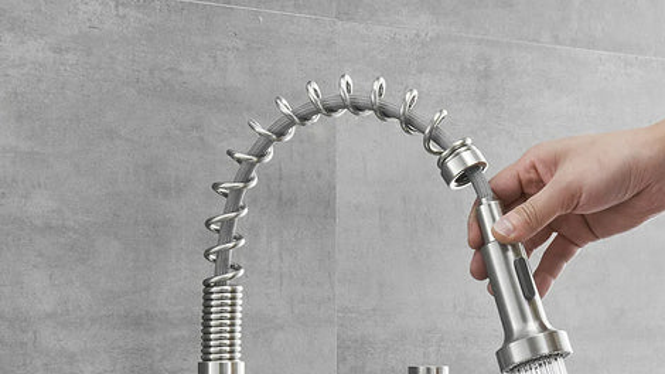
Please estimate how far the spray head nozzle located at (517, 299) lies from the coiled spring located at (285, 133). Report lengths in metres.
Roughly 0.30 m.
How far is the coiled spring located at (285, 133) from where the picture was taken, in metres?
Depth: 1.80 m.
Between the spray head nozzle located at (517, 299) and point (176, 346), which is further from where the shot was taken?
point (176, 346)
How far is point (582, 10) from me, looking through this camera, in metres?
I'd estimate 2.12 m.
what depth is the faucet spout located at (227, 373) at
Report lengths in metres.
The camera is 1.76 m from the faucet spout located at (227, 373).
